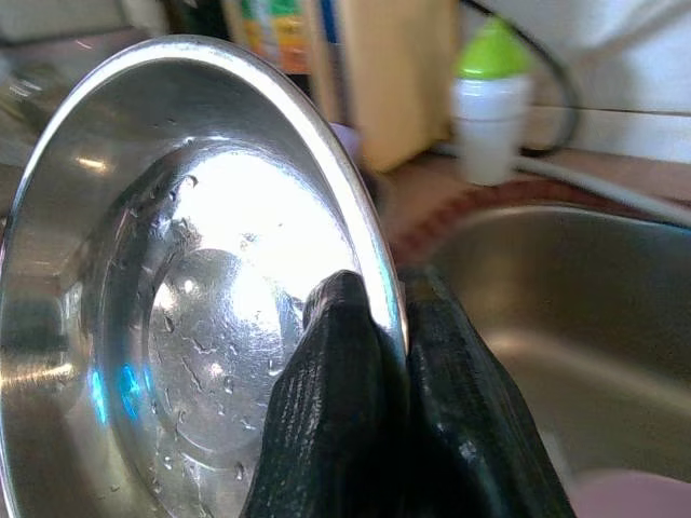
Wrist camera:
> Which is farther out, the spot at <507, 276> or the spot at <102, 225>? Use a full sentence.
Out of the spot at <507, 276> and the spot at <102, 225>, the one further from the camera is the spot at <507, 276>.
> Which is farther out, the spot at <402, 435> or the spot at <224, 445>? Use a full sentence.
Out of the spot at <402, 435> and the spot at <224, 445>, the one further from the camera is the spot at <224, 445>.
> Which is farther out, the spot at <180, 136> or the spot at <612, 100>? Use a full sentence.
Out of the spot at <180, 136> and the spot at <612, 100>, the one further from the camera is the spot at <612, 100>.
